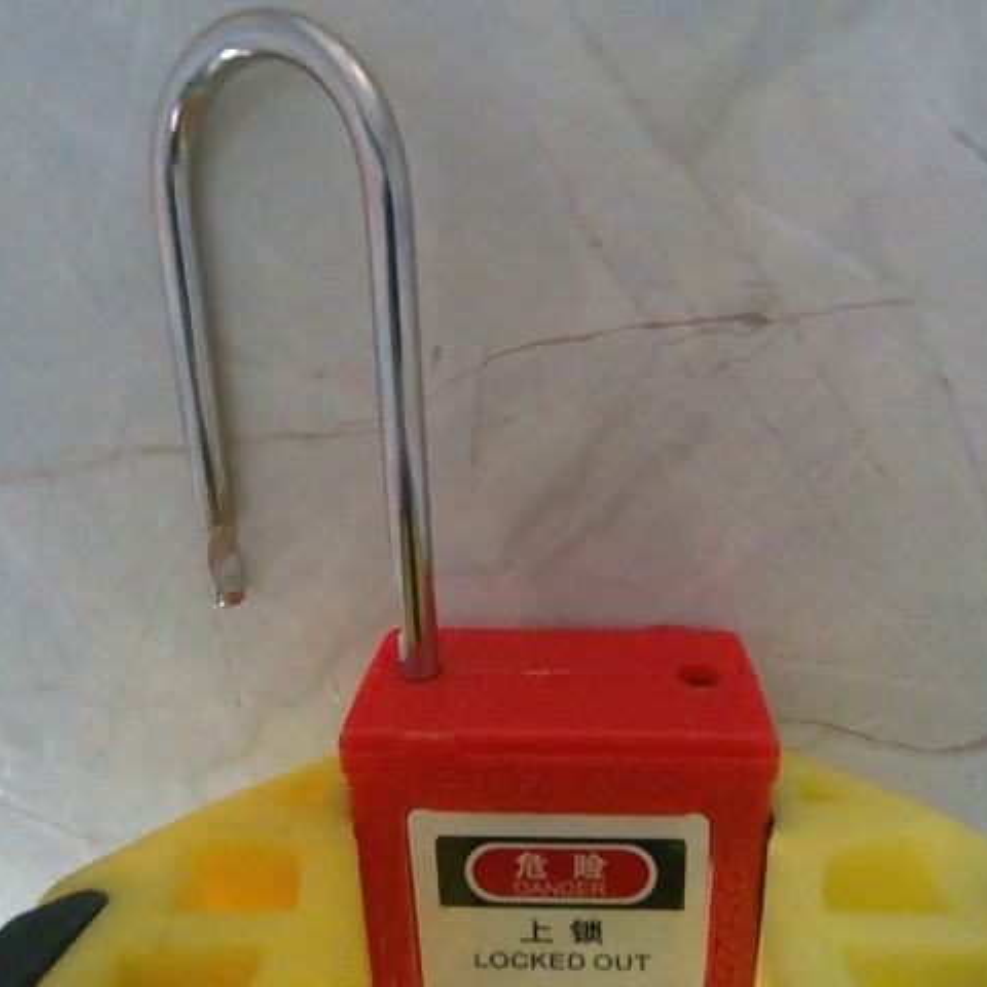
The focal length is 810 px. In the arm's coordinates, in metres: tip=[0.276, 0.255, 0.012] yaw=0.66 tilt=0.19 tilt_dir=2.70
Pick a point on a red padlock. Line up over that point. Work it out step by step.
Red padlock: at (564, 825)
Where the gripper would land: (556, 800)
Offset right in the picture ≈ 0.002 m
Offset up in the picture ≈ 0.014 m (as if seen from straight overhead; perspective puts the point's pixel below the landing spot)
Picture right, in the arm's axes = (cos(yaw), sin(yaw)) = (cos(0.66), sin(0.66)) = (0.790, 0.613)
Picture up, in the arm's axes = (-sin(yaw), cos(yaw)) = (-0.613, 0.790)
Move = offset right * picture right + offset up * picture up = 0.002 * (0.790, 0.613) + 0.014 * (-0.613, 0.790) = (-0.007, 0.012) m
Goal = tip + move = (0.276, 0.255) + (-0.007, 0.012) = (0.269, 0.267) m
Distance to move = sqrt((-0.007)^2 + 0.012^2) = 0.014 m
Lined up before moving (within 0.02 m)? 0.014 < 0.02, so yes
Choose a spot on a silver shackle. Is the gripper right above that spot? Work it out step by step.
Silver shackle: at (399, 412)
Where the gripper would land: (556, 800)
Offset right in the picture ≈ -0.014 m
Offset up in the picture ≈ 0.047 m
Picture right, in the arm's axes = (cos(yaw), sin(yaw)) = (cos(0.66), sin(0.66)) = (0.790, 0.613)
Picture up, in the arm's axes = (-sin(yaw), cos(yaw)) = (-0.613, 0.790)
Move = offset right * picture right + offset up * picture up = -0.014 * (0.790, 0.613) + 0.047 * (-0.613, 0.790) = (-0.040, 0.029) m
Goal = tip + move = (0.276, 0.255) + (-0.040, 0.029) = (0.236, 0.284) m
Distance to move = sqrt((-0.040)^2 + 0.029^2) = 0.049 m
Lined up (within 0.02 m)? 0.049 >= 0.02, so no
